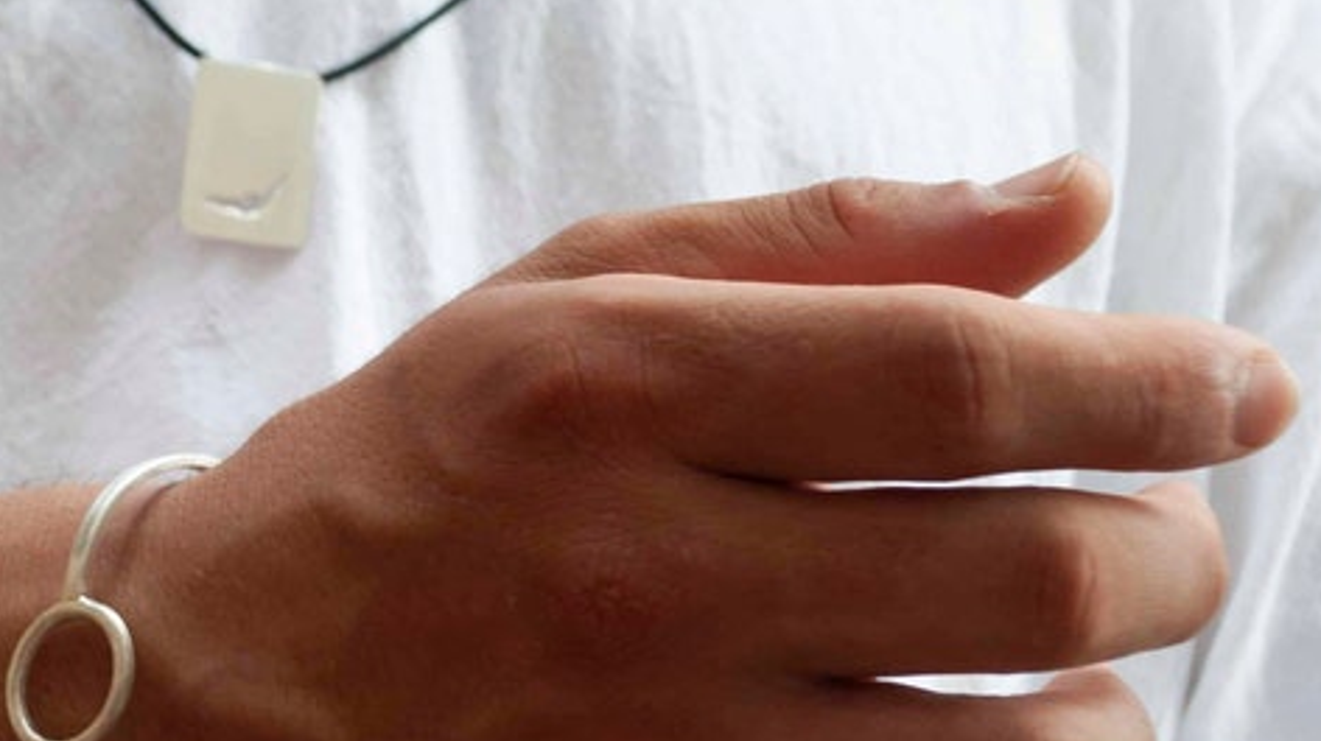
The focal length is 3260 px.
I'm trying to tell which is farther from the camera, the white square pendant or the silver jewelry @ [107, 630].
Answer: The white square pendant.
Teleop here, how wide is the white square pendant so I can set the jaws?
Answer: 2.2 cm.
